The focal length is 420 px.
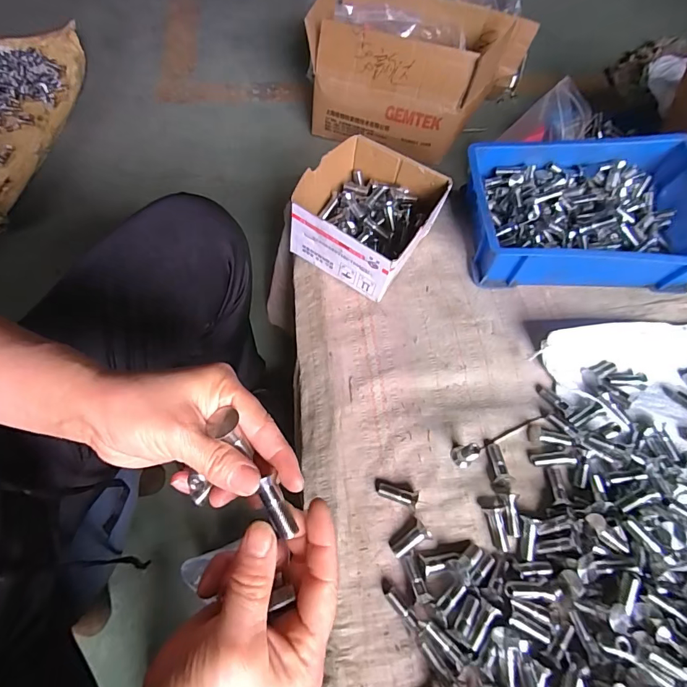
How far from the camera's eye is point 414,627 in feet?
1.170

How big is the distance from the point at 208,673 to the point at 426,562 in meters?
0.229

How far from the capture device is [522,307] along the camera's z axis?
1.686 ft

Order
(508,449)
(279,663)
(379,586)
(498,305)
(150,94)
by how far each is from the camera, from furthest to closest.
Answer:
(150,94) > (498,305) > (508,449) > (379,586) > (279,663)

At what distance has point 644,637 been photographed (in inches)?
14.52

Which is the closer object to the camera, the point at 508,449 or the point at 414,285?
the point at 508,449

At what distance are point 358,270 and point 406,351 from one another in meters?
0.103

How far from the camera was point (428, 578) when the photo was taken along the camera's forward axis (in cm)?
38.1

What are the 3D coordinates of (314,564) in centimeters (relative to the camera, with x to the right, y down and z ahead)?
(-1.7, 11.7, 24.0)

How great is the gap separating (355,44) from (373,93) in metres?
0.109

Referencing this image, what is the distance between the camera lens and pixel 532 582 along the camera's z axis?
1.257 feet

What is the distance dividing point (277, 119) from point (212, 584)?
1.166 m

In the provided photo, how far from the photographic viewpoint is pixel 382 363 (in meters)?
0.462

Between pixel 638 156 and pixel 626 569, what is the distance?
18.01 inches

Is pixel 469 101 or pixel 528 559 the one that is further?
pixel 469 101

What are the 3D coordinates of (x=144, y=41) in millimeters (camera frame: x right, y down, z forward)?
(-649, -987, 1245)

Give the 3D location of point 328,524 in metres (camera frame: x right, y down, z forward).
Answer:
(-0.010, 0.099, 0.247)

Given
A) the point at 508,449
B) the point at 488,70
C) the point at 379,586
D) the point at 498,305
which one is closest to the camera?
the point at 379,586

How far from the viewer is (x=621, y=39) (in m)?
1.618

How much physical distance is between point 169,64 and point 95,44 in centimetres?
26.8

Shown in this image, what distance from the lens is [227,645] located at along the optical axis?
20.0 cm

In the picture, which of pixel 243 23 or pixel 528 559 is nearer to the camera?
pixel 528 559

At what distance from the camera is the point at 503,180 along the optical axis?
21.42 inches
